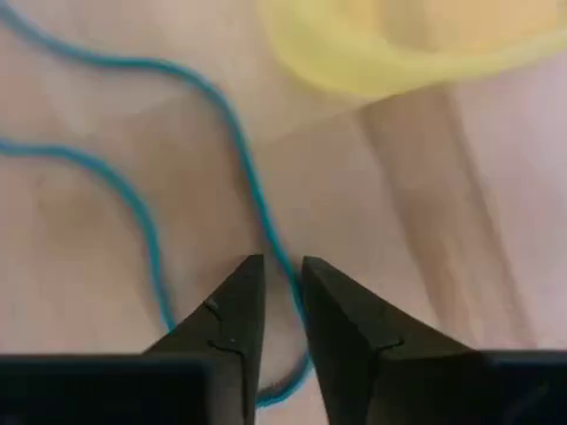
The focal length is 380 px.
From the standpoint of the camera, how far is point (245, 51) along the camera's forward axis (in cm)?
8.3

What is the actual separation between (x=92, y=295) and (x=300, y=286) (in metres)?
0.05

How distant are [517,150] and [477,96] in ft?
0.05

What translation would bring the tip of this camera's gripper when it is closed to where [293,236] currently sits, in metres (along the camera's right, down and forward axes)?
(0.001, -0.012, -0.019)

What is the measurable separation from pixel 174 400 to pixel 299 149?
6.4cm

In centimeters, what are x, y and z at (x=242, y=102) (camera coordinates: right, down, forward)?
(-0.9, -2.5, 8.5)

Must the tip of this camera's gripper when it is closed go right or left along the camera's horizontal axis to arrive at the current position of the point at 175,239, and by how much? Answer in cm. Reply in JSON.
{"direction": "left", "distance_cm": 2.7}

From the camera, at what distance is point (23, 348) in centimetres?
9.0

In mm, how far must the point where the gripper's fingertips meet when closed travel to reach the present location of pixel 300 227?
24

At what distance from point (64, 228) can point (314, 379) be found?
7.2 centimetres

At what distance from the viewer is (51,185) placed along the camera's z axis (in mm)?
83

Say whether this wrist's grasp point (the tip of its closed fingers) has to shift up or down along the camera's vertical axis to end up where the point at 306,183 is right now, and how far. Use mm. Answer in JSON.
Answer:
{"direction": "up", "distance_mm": 24}

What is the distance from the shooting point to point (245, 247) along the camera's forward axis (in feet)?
0.30

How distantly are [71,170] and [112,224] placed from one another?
0.050ft

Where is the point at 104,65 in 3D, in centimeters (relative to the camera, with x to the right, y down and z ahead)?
(-3.9, -3.2, 8.0)

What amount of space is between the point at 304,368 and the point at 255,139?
2.29 inches

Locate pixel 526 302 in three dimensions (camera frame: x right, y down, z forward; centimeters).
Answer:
(6.0, 2.2, 9.9)

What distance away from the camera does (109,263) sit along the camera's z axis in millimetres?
88

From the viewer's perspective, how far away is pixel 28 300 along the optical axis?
88 millimetres

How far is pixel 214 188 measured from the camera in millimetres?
87

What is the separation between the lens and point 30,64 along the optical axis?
0.255 feet

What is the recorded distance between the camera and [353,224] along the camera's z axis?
0.09 meters
